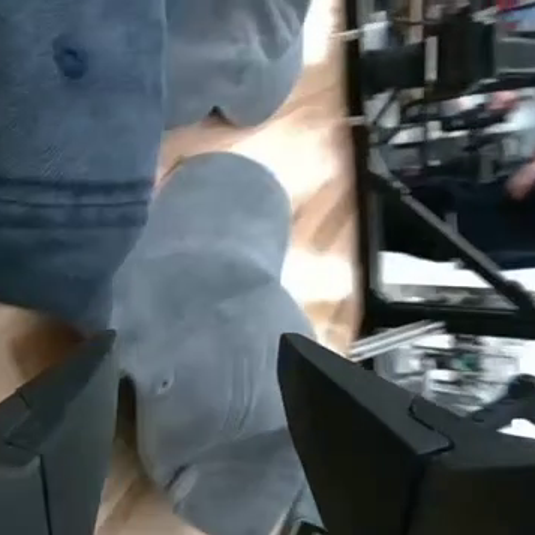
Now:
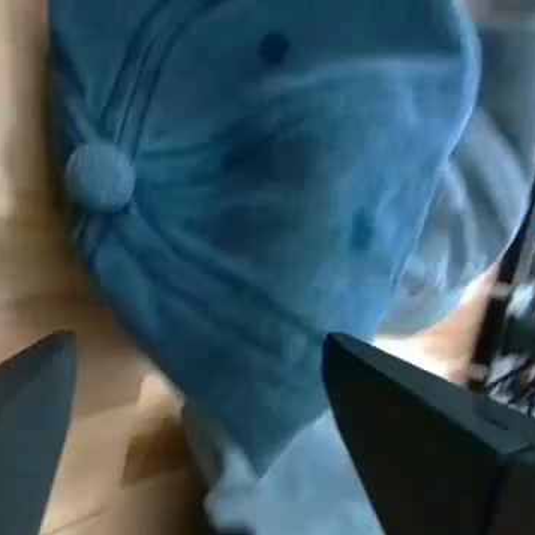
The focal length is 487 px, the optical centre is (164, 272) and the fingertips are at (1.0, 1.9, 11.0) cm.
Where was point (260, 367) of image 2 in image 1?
[31, 242]
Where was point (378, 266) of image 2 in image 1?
[118, 84]
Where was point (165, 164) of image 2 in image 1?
out of view
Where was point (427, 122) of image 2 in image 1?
out of view
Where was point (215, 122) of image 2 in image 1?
out of view
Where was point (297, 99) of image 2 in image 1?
out of view
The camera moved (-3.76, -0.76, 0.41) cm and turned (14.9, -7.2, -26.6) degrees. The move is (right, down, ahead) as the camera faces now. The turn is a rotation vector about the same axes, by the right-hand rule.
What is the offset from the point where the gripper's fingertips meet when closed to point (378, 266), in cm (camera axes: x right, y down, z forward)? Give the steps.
In image 1: (118, 84)
Lens distortion: small
Without the rotation = (118, 84) rotated by (-14.9, 7.2, 26.6) degrees = (234, 227)
Shift in x = 234 − 378 = -144 px
Pixels from centre = 234 − 164 = 70 px
Depth = (focal length × move right − pixels from centre × move ahead) / shift = (487 × (-3.76) − 70 × 0.41) / (-144) = (-1831.12 − 28.7) / (-144) = -1859.82 / (-144) = 12.9 cm
Right of the camera = (x − centre x) × depth / focal length = (378 − 164) × 12.9 / 487 = 5.7 cm
Down from the camera = (y − centre y) × depth / focal length = (266 − 272) × 12.9 / 487 = -0.2 cm
From the fingertips = (right, down, depth) − fingertips = (5.7, -0.2, 12.9) − (1.0, 1.9, 11.0) = (4.7, -2.1, 1.9) cm
Would the fingertips close on that exact spot? no
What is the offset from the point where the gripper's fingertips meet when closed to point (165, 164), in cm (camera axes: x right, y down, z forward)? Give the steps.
In image 1: out of view, so can't triangulate
Estimated depth ≈ 12.5 cm
Right of the camera = (x − centre x) × depth / focal length = (165 − 164) × 12.5 / 487 = 0.0 cm
Down from the camera = (y − centre y) × depth / focal length = (164 − 272) × 12.5 / 487 = -2.8 cm
From the fingertips = (right, down, depth) − fingertips = (0.0, -2.8, 12.5) − (1.0, 1.9, 11.0) = (-1.0, -4.7, 1.5) cm
Would the fingertips close on that exact spot? no
